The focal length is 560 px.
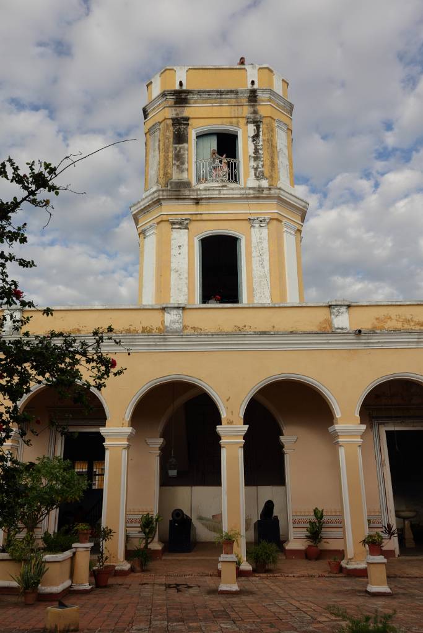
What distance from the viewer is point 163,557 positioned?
12.5 m

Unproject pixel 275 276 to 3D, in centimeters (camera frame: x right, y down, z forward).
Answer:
(167, -105, 1459)

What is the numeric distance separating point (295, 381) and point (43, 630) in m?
7.48

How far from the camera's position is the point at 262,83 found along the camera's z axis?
54.3 feet

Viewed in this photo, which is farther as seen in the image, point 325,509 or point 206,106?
point 206,106

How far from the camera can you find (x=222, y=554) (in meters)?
9.10

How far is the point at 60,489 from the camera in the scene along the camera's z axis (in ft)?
29.7

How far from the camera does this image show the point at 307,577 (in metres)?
10.4

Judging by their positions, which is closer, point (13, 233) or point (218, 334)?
point (13, 233)

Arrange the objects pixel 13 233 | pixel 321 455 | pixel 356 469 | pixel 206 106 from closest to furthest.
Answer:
pixel 13 233 < pixel 356 469 < pixel 321 455 < pixel 206 106

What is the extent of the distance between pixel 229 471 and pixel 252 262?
5.84 m

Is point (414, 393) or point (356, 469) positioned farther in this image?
point (414, 393)

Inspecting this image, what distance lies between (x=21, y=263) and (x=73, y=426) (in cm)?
896

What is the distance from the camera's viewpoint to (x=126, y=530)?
11.5 metres

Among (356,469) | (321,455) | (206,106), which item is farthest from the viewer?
(206,106)

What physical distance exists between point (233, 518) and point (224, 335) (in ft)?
11.9

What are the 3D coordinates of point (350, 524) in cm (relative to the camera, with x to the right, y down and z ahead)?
(267, 401, 1079)

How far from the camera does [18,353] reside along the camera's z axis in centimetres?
545

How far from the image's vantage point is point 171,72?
16766mm

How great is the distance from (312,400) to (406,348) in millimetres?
2668

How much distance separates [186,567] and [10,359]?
296 inches

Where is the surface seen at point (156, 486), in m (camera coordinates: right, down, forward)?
(-1.27, 3.96, 13.04)

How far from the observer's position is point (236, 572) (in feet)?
33.9
